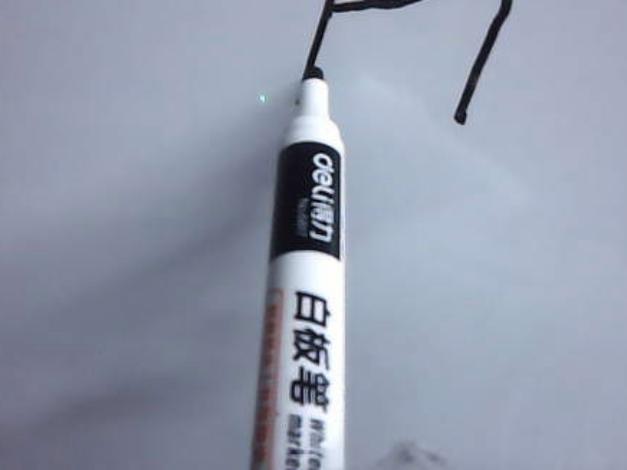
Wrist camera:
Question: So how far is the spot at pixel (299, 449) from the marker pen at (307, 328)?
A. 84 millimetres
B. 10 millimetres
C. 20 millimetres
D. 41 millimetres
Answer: C

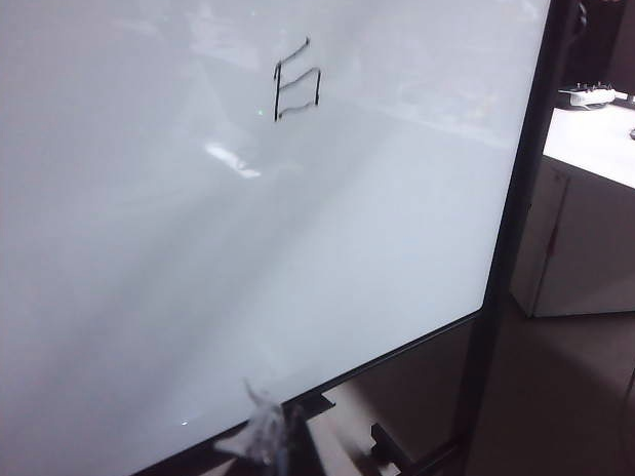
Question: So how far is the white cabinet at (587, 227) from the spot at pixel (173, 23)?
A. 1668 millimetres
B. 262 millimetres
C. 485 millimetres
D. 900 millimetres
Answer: A

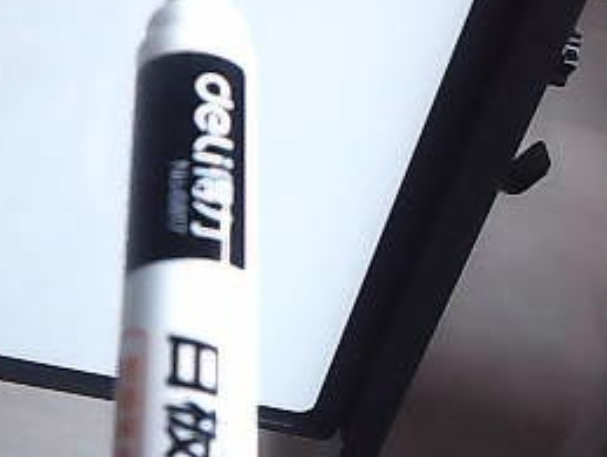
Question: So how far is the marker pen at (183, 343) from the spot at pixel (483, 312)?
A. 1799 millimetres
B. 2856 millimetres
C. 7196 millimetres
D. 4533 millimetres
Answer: A

